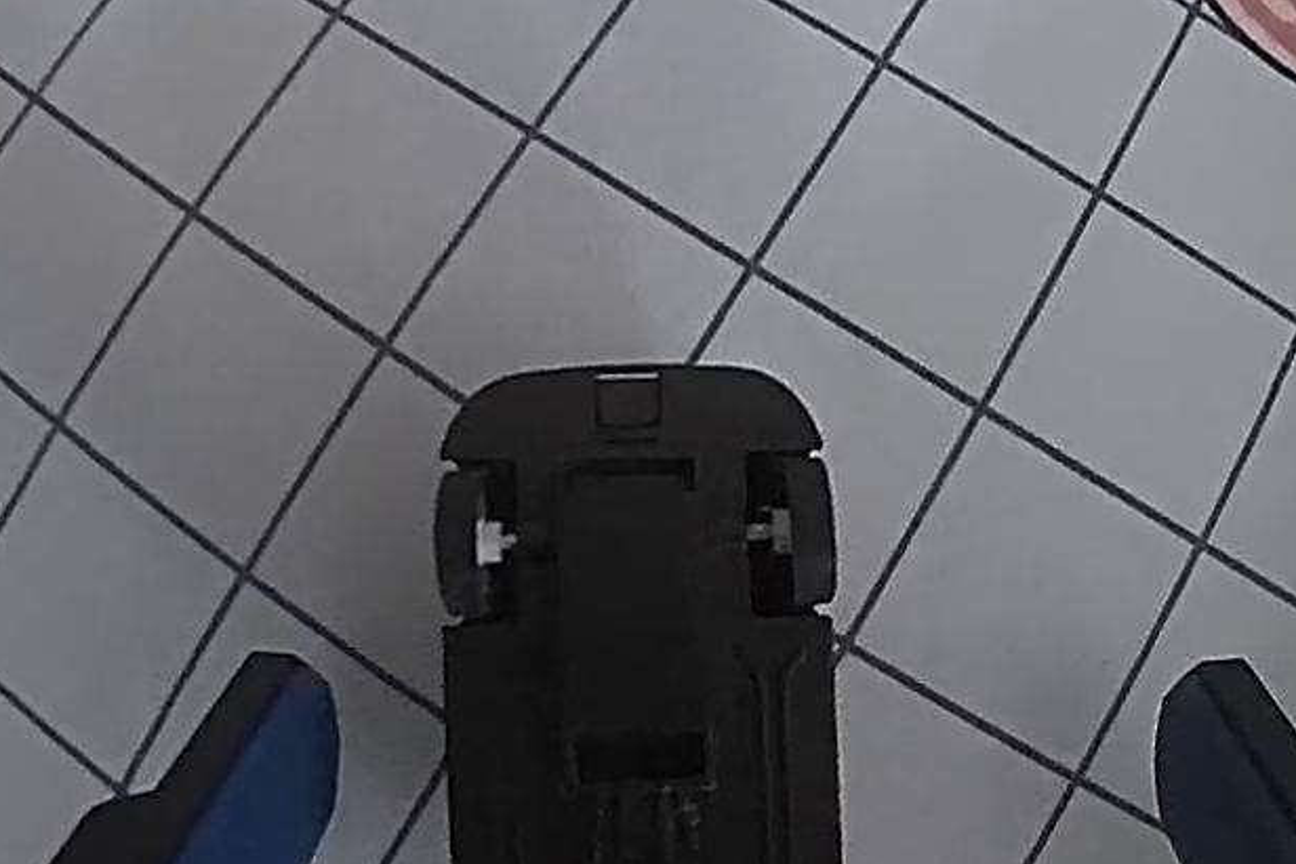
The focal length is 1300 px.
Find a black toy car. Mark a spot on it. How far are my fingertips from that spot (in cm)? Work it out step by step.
Where the fingertips would meet: pixel (744, 676), depth ≈ 12.9 cm
Black toy car: pixel (628, 530), depth ≈ 11.0 cm
Forward = object depth − fingertip depth = 11.0 − 12.9 = -1.9 cm
Right of the fingertips ≈ -1.0 cm
Down from the fingertips ≈ -1.8 cm
Straight-line distance = √(forward² + right² + down²) = √((-1.9)² + (-1.0)² + (-1.8)²) = 2.8 cm
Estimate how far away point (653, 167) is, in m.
0.144
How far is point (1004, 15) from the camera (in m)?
0.151
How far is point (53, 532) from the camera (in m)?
0.132
